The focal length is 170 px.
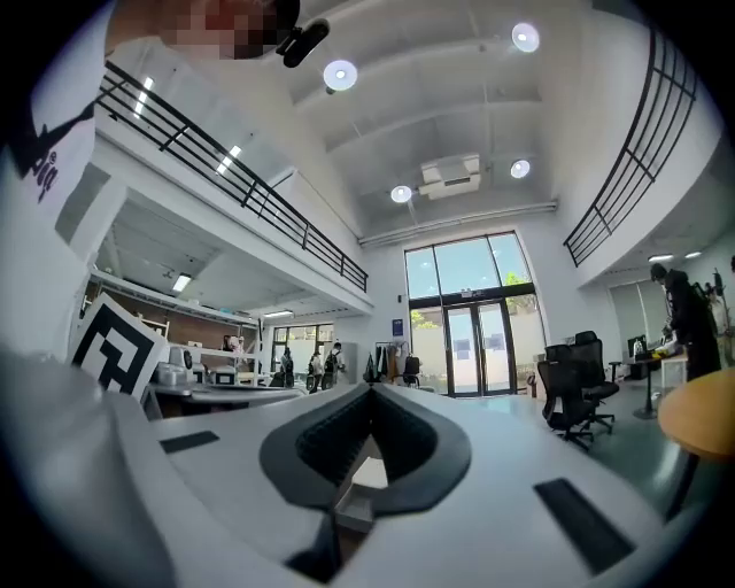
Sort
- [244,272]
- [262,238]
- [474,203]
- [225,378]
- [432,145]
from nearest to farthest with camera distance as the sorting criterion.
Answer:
[225,378] < [262,238] < [244,272] < [432,145] < [474,203]

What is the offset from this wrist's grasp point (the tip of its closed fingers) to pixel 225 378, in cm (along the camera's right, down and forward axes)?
(-177.1, 93.3, 150.1)

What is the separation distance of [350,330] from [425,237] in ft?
12.46

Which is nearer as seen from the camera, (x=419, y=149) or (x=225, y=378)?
(x=225, y=378)

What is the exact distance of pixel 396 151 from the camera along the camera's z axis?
149.94 inches

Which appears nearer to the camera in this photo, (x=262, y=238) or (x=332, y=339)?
(x=262, y=238)

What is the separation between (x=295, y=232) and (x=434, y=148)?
4.25 meters

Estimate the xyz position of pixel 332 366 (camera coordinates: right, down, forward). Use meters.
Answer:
(-0.963, 1.695, 3.972)

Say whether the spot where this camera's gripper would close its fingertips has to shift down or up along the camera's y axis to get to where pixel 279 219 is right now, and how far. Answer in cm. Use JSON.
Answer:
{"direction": "up", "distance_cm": 140.6}

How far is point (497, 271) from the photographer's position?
4.27 metres

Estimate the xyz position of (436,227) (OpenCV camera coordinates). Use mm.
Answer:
(1971, -2110, 4854)

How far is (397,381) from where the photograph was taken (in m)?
4.08

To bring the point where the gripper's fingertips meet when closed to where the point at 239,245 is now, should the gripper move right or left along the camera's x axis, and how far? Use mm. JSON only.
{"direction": "left", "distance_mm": 1640}

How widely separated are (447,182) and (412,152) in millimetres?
1479

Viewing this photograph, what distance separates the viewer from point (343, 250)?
4815 millimetres

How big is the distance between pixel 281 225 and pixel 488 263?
5.38 meters

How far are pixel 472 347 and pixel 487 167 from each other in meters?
5.17

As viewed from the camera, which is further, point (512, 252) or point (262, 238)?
point (512, 252)

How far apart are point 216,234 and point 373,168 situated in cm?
447.7

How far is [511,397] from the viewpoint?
3.04 metres

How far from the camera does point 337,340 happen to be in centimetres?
533.5

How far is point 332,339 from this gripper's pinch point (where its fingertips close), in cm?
581.0

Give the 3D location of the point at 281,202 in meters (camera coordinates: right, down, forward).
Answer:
(-1.623, -1.707, 2.674)

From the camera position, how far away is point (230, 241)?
1672 mm

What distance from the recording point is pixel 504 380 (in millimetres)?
3486

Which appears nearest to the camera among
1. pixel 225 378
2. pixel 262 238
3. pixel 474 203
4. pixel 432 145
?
pixel 225 378

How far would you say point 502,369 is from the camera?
359.6 centimetres
